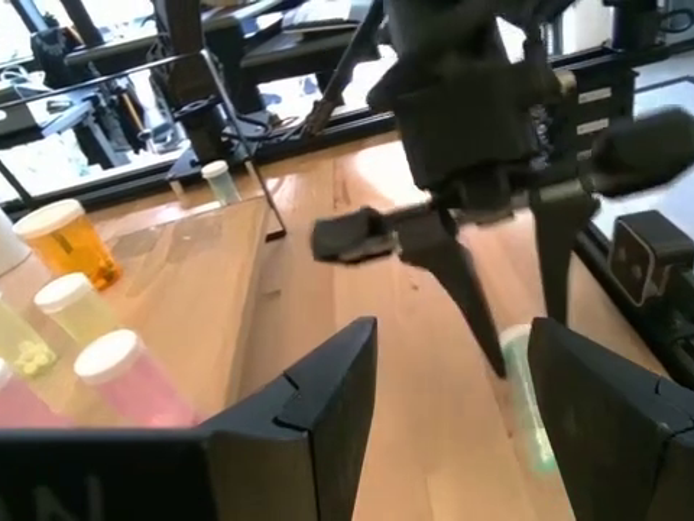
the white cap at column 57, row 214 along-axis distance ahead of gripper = 24.5 centimetres
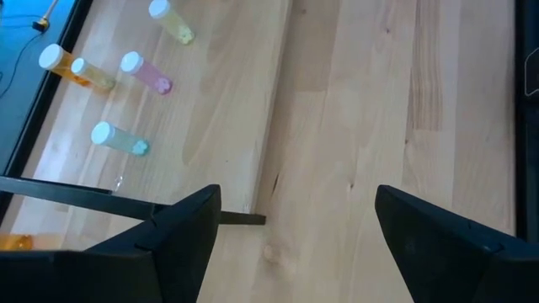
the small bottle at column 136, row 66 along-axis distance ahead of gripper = 22.9 centimetres
